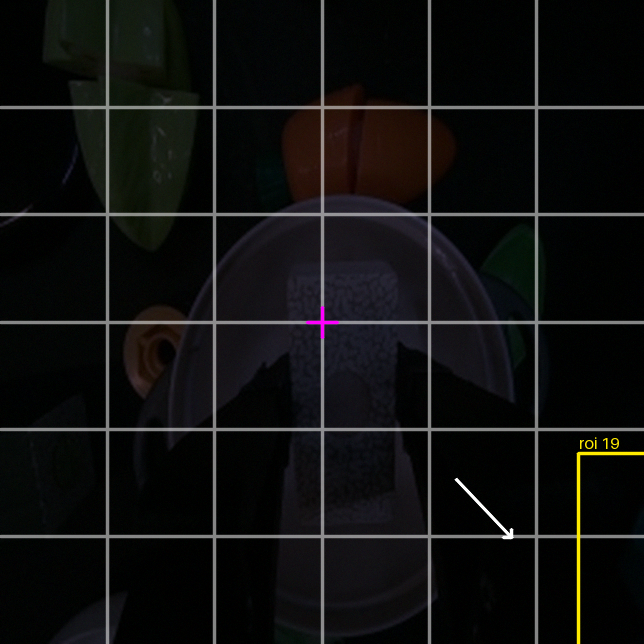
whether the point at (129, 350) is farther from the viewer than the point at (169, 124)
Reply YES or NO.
YES
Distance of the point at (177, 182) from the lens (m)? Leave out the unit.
0.149
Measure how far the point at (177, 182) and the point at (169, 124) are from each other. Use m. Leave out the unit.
0.016
